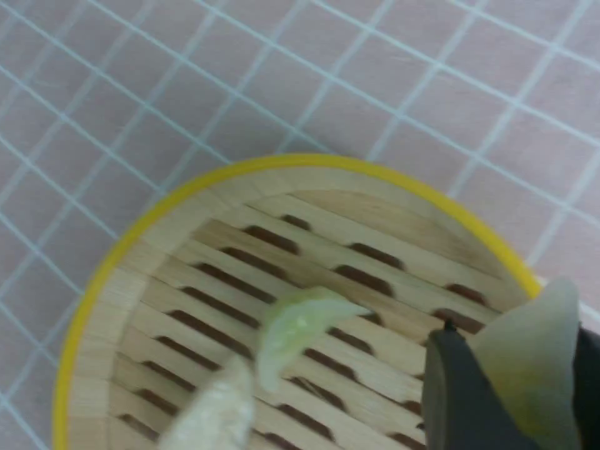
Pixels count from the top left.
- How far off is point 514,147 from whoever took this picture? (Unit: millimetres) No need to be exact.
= 302
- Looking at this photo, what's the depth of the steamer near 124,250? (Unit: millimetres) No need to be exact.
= 265
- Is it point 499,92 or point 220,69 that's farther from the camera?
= point 220,69
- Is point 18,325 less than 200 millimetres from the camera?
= No.
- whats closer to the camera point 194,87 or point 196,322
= point 196,322
